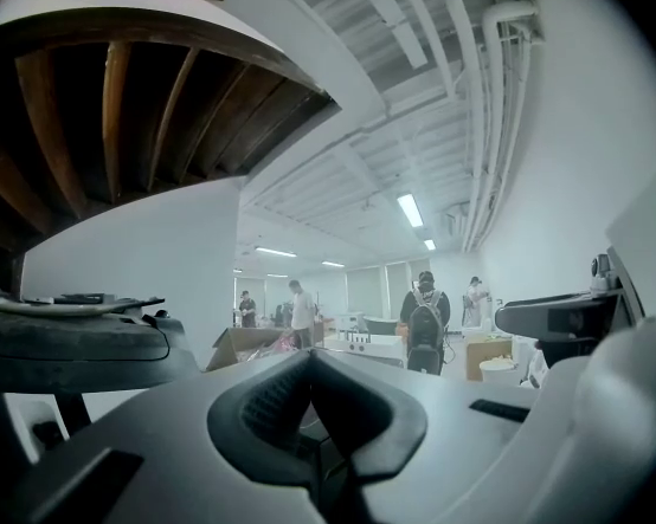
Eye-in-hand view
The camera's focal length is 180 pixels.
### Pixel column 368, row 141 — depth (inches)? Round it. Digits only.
65

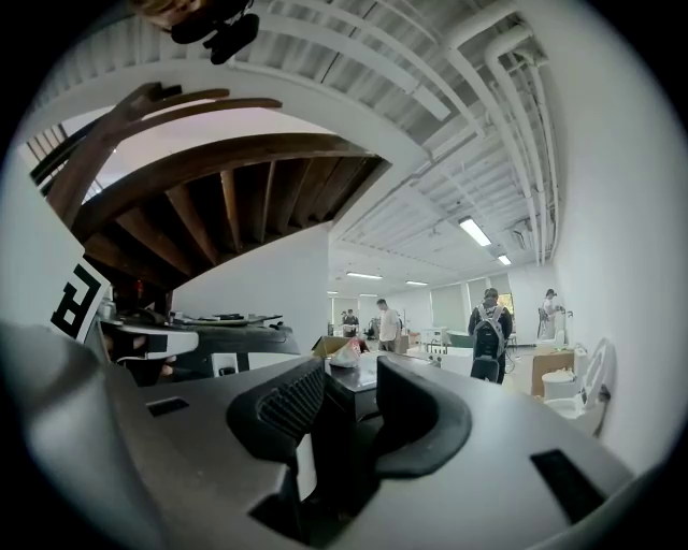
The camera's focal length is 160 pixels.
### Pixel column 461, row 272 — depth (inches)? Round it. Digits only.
200

